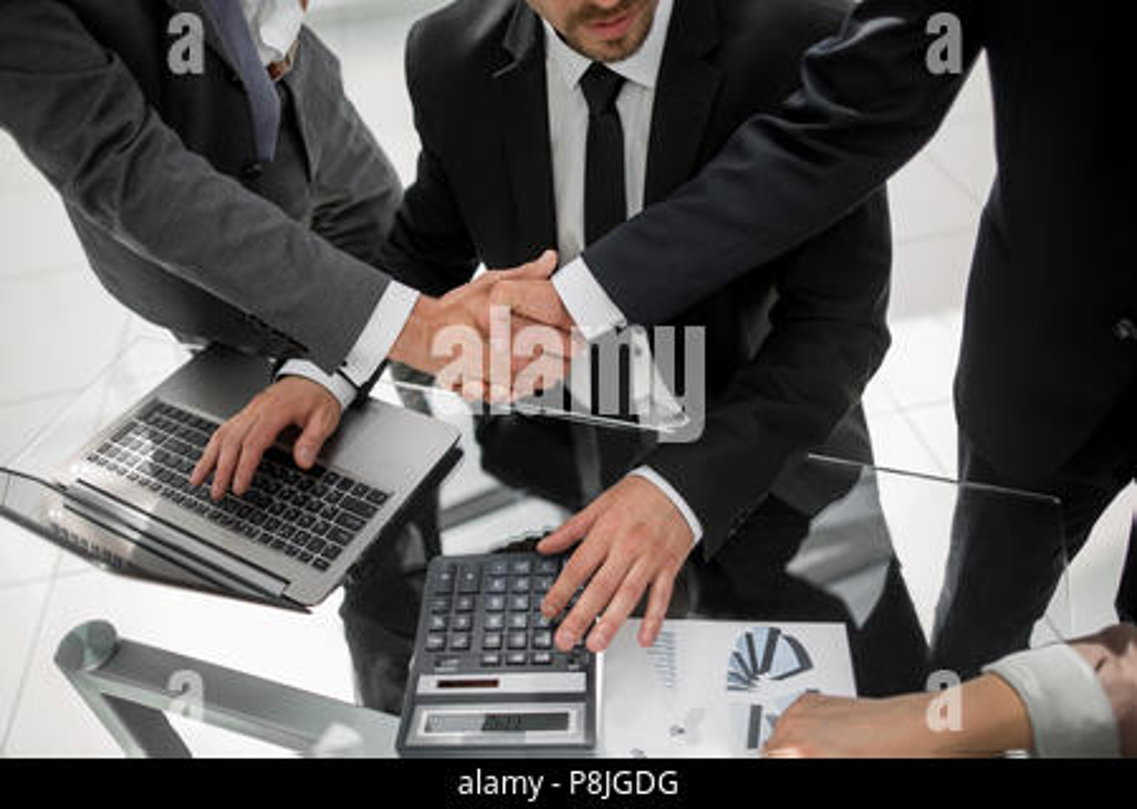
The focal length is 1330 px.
Can you estimate how wide the shirt cuff @ column 1062, row 704 actually is? Roughly is fine.
About 6 cm.
The calculator less wide than 10 cm? (Y/N)
N.
Of the two, the laptop keyboard @ column 269, row 499 and the shirt cuff @ column 1062, row 704, which one is farther back?
The laptop keyboard.
Tell me the distance between the laptop keyboard @ column 269, row 499 and the shirt cuff @ column 1062, row 704. Roughly is fine.
About 69 cm.
Please report the distance between the lens and the calculator. Roughly is fine.
About 107 cm.
